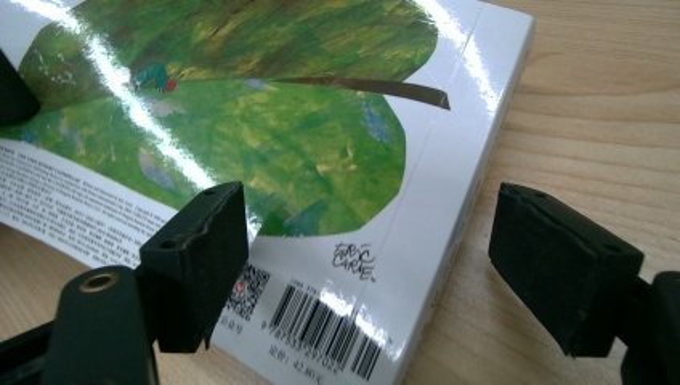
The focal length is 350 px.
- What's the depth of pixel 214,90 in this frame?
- 115 millimeters
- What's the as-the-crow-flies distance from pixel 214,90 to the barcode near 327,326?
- 83 millimeters
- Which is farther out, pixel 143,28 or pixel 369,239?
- pixel 143,28
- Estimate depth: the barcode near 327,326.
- 83 millimeters
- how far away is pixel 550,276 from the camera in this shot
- 71 millimeters
